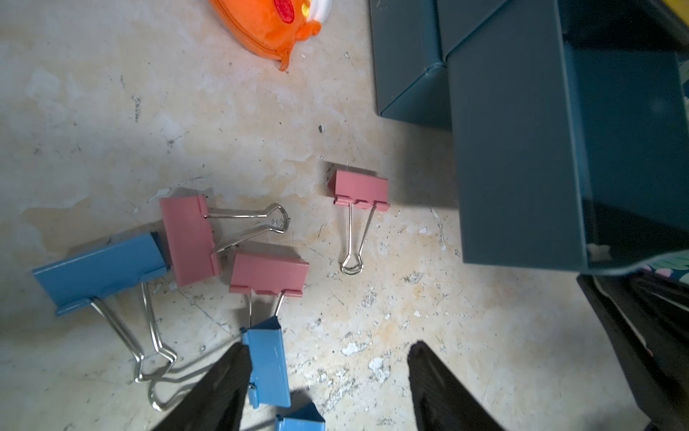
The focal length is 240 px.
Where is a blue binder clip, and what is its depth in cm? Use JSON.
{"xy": [305, 418], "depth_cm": 16.2}
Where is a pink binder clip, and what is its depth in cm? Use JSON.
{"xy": [195, 252], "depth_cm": 15.0}
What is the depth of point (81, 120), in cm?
14.7
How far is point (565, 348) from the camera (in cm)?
32.1
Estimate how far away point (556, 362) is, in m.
0.309
